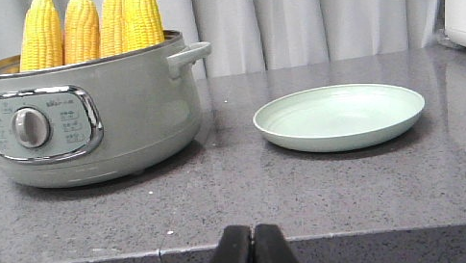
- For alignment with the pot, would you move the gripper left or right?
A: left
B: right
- A
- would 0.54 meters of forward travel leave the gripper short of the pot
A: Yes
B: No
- B
